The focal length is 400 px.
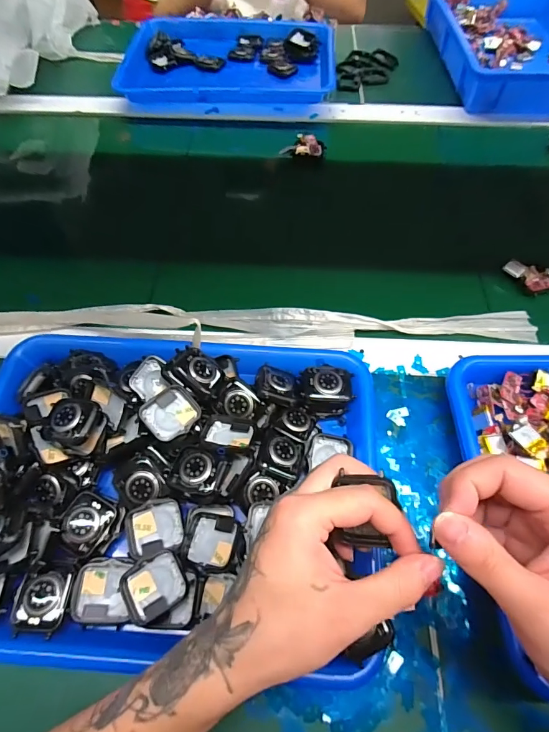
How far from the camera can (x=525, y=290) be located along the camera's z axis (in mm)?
445

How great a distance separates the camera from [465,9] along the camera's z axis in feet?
2.434

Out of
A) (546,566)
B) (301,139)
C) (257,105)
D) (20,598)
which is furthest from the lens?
(257,105)

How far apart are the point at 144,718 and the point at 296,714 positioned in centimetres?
12.5

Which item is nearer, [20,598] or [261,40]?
[20,598]

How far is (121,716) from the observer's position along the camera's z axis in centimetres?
20.1

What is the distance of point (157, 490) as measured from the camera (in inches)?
12.31

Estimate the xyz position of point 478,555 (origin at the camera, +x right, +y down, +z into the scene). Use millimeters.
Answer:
(97, 90, 191)

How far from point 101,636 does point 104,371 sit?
0.195m

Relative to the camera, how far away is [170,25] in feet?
2.199

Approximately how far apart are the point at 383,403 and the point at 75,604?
0.291 metres

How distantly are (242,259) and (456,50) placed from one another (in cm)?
90.9

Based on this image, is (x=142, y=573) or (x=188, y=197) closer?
(x=142, y=573)

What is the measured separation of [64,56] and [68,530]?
75.9 cm

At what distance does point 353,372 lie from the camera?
367mm

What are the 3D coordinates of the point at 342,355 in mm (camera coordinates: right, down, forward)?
(63, -9, 373)

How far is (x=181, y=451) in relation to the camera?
0.328m

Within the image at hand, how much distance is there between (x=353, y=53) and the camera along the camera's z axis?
2.298ft

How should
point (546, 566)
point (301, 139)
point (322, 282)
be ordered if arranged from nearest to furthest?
point (546, 566)
point (301, 139)
point (322, 282)

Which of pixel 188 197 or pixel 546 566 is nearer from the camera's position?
pixel 546 566

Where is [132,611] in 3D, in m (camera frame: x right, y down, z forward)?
(-0.097, 0.169, 0.277)

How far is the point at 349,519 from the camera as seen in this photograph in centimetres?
21.1

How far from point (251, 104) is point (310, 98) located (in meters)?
0.091
